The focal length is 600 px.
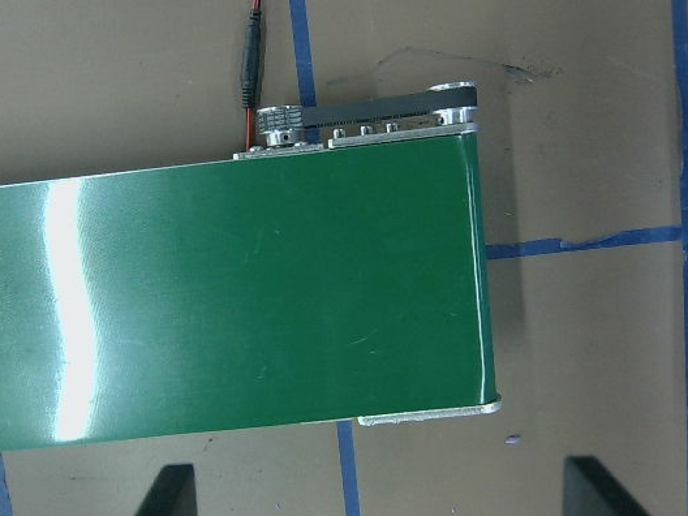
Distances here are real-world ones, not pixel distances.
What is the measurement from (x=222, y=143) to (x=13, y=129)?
135mm

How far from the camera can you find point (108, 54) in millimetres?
378

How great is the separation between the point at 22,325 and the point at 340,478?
230 millimetres

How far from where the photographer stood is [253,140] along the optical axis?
38.5 centimetres

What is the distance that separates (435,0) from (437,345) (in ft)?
0.70

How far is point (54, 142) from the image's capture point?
386mm

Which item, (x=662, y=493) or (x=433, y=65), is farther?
(x=662, y=493)

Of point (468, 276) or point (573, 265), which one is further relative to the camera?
point (573, 265)

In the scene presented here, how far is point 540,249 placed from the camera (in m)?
0.40

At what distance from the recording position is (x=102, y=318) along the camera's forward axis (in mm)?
337

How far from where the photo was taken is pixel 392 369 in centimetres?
34.0

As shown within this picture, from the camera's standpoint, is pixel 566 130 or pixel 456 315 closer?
pixel 456 315

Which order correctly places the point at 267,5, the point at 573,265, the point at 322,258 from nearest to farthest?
1. the point at 322,258
2. the point at 267,5
3. the point at 573,265

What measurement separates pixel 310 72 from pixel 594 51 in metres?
0.18

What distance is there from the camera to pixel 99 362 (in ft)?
1.12

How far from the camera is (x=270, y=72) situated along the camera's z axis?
380 mm

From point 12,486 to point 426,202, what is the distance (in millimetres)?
351

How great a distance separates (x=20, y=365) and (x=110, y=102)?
17.0 centimetres

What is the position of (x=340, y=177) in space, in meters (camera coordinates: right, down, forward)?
(-0.002, -0.043, 0.325)

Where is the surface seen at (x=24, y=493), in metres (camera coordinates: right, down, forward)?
(-0.226, 0.166, 0.423)

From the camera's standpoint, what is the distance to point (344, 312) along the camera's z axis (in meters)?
0.34

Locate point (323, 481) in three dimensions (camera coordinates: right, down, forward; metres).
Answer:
(-0.014, 0.156, 0.423)

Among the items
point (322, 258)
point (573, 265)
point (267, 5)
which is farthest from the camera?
point (573, 265)
